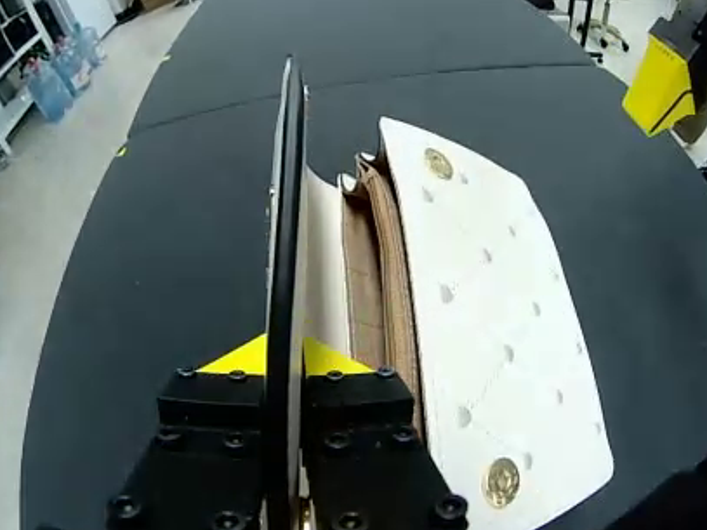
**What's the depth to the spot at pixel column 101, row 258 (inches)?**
11.5 inches.

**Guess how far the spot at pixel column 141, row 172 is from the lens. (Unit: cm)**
35.0 centimeters.

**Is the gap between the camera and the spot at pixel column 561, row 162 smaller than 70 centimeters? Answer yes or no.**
Yes.

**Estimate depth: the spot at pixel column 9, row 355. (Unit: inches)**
40.8 inches.

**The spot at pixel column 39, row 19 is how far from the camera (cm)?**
192.3 centimeters.

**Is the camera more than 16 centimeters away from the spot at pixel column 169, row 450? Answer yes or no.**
No.

